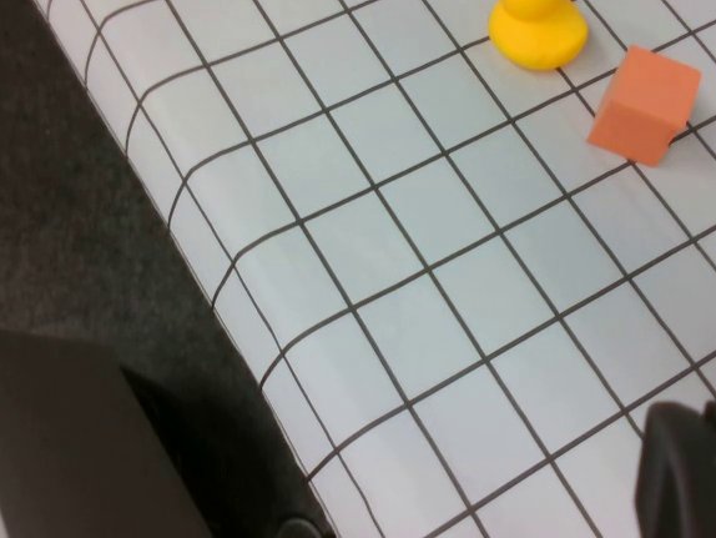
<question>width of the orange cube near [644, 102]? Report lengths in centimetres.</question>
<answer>3.9 cm</answer>
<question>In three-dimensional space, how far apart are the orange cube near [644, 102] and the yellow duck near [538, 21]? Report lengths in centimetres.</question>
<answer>6.9 cm</answer>
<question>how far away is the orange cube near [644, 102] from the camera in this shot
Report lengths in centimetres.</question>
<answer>35.1 cm</answer>
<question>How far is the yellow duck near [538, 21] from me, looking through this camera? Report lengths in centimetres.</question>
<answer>37.9 cm</answer>
